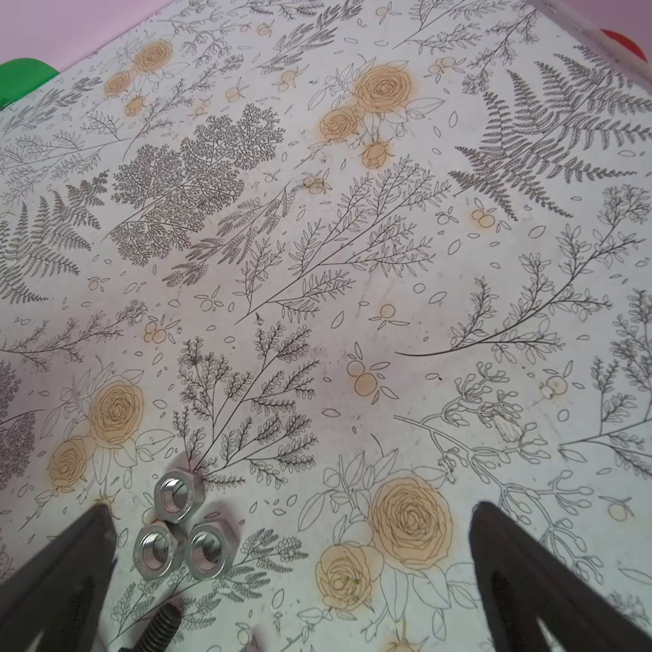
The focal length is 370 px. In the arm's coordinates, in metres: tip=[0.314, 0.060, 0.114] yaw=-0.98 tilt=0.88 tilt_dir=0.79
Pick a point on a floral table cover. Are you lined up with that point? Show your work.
Floral table cover: pixel (344, 256)
Going straight down, the gripper lands at: (340, 505)
Offset right in the image ≈ 0.008 m
Offset up in the image ≈ 0.136 m
Image right, in the arm's axes = (cos(yaw), sin(yaw)) = (cos(-0.98), sin(-0.98)) = (0.557, -0.830)
Image up, in the arm's axes = (-sin(yaw), cos(yaw)) = (0.830, 0.557)
Move = offset right × image right + offset up × image up = 0.008 × (0.557, -0.830) + 0.136 × (0.830, 0.557) = (0.117, 0.069) m
New position = tip + move = (0.314, 0.060) + (0.117, 0.069) = (0.431, 0.129) m
Length of the move = √(0.117² + 0.069²) = 0.136 m
Lined up (within 0.02 m)? 0.136 ≥ 0.02, so no
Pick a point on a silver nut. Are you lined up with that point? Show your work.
Silver nut: pixel (181, 487)
Going straight down, the gripper lands at: (340, 505)
Offset right in the image ≈ -0.091 m
Offset up in the image ≈ 0.007 m
Image right, in the arm's axes = (cos(yaw), sin(yaw)) = (cos(-0.98), sin(-0.98)) = (0.557, -0.830)
Image up, in the arm's axes = (-sin(yaw), cos(yaw)) = (0.830, 0.557)
Move = offset right × image right + offset up × image up = -0.091 × (0.557, -0.830) + 0.007 × (0.830, 0.557) = (-0.045, 0.079) m
New position = tip + move = (0.314, 0.060) + (-0.045, 0.079) = (0.269, 0.139) m
Length of the move = √((-0.045)² + 0.079²) = 0.091 m
Lined up (within 0.02 m)? 0.091 ≥ 0.02, so no
